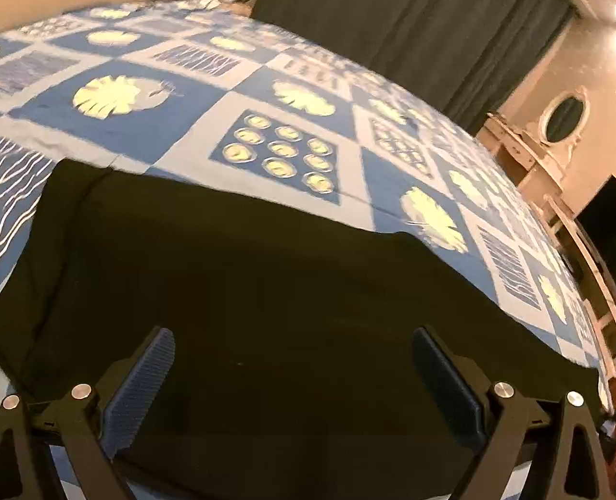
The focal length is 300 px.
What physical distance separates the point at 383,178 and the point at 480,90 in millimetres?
3033

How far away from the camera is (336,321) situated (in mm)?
182

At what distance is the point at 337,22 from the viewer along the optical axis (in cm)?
211.2

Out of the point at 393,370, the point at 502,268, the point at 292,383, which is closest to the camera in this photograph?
the point at 292,383

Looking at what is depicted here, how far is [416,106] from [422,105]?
6.97 inches

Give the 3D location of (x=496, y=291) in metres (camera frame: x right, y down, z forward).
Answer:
(0.273, 0.060, 0.360)

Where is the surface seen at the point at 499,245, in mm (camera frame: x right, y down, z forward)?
(372, -7, 485)

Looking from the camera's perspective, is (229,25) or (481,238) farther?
(229,25)

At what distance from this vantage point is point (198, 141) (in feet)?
0.89

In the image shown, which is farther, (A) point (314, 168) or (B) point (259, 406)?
(A) point (314, 168)

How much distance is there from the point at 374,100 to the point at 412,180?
42.7 centimetres

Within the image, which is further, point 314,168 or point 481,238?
point 481,238

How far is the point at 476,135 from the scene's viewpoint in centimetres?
265.3

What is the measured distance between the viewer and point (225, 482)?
0.10m

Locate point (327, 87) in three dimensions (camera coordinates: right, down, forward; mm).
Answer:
(50, -383, 623)

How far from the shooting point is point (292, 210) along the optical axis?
0.22 metres

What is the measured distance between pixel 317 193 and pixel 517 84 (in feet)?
11.27

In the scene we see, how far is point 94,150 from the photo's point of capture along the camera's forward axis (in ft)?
0.65

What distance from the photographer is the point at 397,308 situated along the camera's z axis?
218mm

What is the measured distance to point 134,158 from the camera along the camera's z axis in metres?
0.22

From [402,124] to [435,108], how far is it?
2467mm

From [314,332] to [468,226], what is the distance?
0.40m

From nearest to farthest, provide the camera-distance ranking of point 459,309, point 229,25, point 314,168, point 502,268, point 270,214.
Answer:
point 270,214
point 459,309
point 314,168
point 502,268
point 229,25
